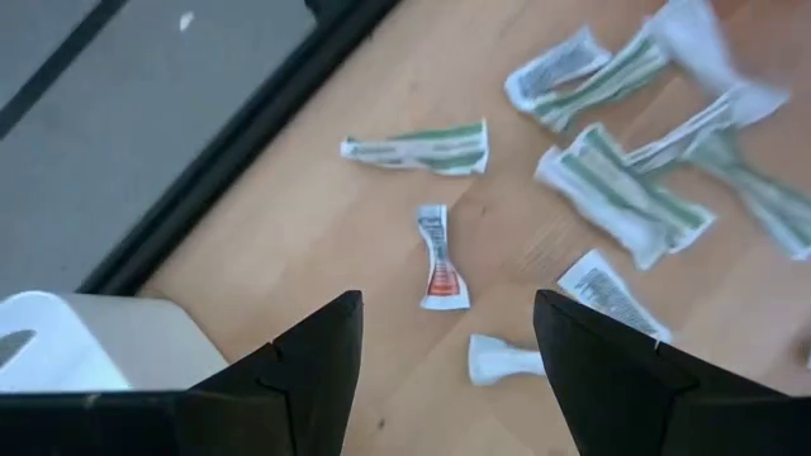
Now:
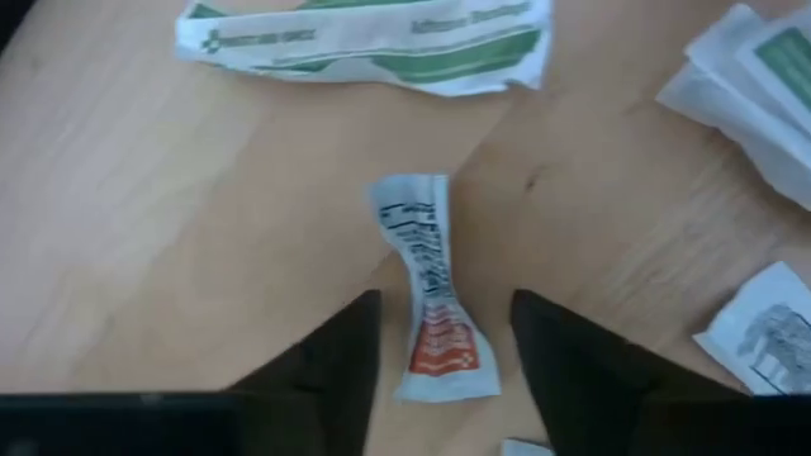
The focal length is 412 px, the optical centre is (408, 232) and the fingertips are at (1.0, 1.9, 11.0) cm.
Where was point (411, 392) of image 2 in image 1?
[428, 303]
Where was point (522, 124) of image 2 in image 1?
[479, 187]
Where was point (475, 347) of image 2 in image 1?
[458, 284]
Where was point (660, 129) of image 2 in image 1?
[537, 191]
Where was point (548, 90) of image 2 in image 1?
[488, 174]
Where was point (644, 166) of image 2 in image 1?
[531, 206]
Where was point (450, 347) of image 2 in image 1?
[447, 284]
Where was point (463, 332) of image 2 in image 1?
[453, 277]
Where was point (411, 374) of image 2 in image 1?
[428, 295]
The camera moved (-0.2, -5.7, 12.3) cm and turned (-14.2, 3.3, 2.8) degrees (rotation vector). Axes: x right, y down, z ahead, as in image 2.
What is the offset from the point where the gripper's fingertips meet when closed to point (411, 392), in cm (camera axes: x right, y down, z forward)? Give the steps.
Same point in image 1: (428, 303)
Lens distortion: small
Without the rotation = (428, 303) rotated by (14.2, -3.3, -2.8) degrees = (405, 200)
Disparity in y = 200 - 392 = -192 px
Pixels from centre = 200 - 232 = -32 px
Depth = (focal length · move down - pixels from centre · move ahead) / disparity = (412 · (-5.7) - (-32) · 12.3) / (-192) = (-2348.4 - (-393.6)) / (-192) = -1954.8 / (-192) = 10.2 cm
Right of the camera = (x - centre x) · depth / focal length = (411 - 408) · 10.2 / 412 = 0.1 cm
Down from the camera = (y - centre y) · depth / focal length = (392 - 232) · 10.2 / 412 = 4.0 cm
From the fingertips = (right, down, depth) - fingertips = (0.1, 4.0, 10.2) - (1.0, 1.9, 11.0) = (-0.9, 2.1, -0.8) cm
Is that point where the fingertips would close? maybe
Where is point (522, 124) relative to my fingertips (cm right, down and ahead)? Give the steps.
Same point in image 1: (479, 187)
Lens distortion: small
Without the rotation = (479, 187) rotated by (14.2, -3.3, -2.8) degrees = (453, 76)
Disparity in x = 453 - 522 = -69 px
Pixels from centre = 453 - 408 = 45 px
Depth = (focal length · move right - pixels from centre · move ahead) / disparity = (412 · (-0.2) - 45 · 12.3) / (-69) = (-82.4 - 553.5) / (-69) = -635.9 / (-69) = 9.2 cm
Right of the camera = (x - centre x) · depth / focal length = (522 - 408) · 9.2 / 412 = 2.5 cm
Down from the camera = (y - centre y) · depth / focal length = (124 - 232) · 9.2 / 412 = -2.4 cm
From the fingertips = (right, down, depth) - fingertips = (2.5, -2.4, 9.2) - (1.0, 1.9, 11.0) = (1.5, -4.3, -1.8) cm
Is that point where the fingertips would close? no
